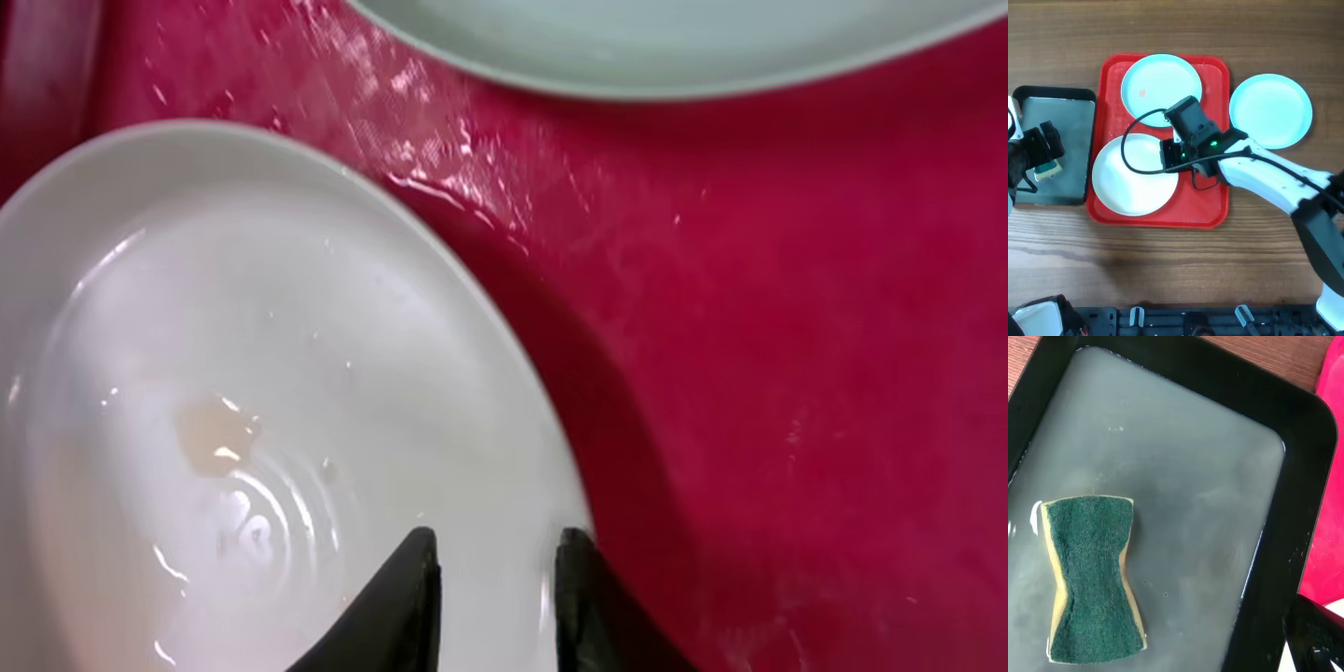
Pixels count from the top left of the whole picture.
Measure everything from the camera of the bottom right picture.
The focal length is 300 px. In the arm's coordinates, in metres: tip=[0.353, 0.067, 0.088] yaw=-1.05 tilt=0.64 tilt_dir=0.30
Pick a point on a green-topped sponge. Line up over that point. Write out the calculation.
Green-topped sponge: pixel (1092, 580)
Spot straight below the gripper: (1111, 587)
Offset right in the picture ≈ -0.011 m
Offset up in the picture ≈ 0.004 m
Picture right, in the arm's axes = (cos(yaw), sin(yaw)) = (cos(-1.05), sin(-1.05)) = (0.498, -0.867)
Picture up, in the arm's axes = (-sin(yaw), cos(yaw)) = (0.867, 0.498)
Move = offset right × picture right + offset up × picture up = -0.011 × (0.498, -0.867) + 0.004 × (0.867, 0.498) = (-0.002, 0.012) m
Goal = tip + move = (0.353, 0.067) + (-0.002, 0.012) = (0.351, 0.079) m
Length of the move = √((-0.002)² + 0.012²) = 0.012 m
Lined up to begin with (within 0.02 m)? 0.012 < 0.02, so yes
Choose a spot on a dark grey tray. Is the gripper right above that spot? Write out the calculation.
Dark grey tray: pixel (1302, 504)
Spot straight below the gripper: (1111, 587)
Offset right in the picture ≈ 0.121 m
Offset up in the picture ≈ 0.050 m
Picture right, in the arm's axes = (cos(yaw), sin(yaw)) = (cos(-1.05), sin(-1.05)) = (0.498, -0.867)
Picture up, in the arm's axes = (-sin(yaw), cos(yaw)) = (0.867, 0.498)
Move = offset right × picture right + offset up × picture up = 0.121 × (0.498, -0.867) + 0.050 × (0.867, 0.498) = (0.104, -0.080) m
Goal = tip + move = (0.353, 0.067) + (0.104, -0.080) = (0.457, -0.013) m
Length of the move = √(0.104² + (-0.080)²) = 0.131 m
Lined up (within 0.02 m)? 0.131 ≥ 0.02, so no
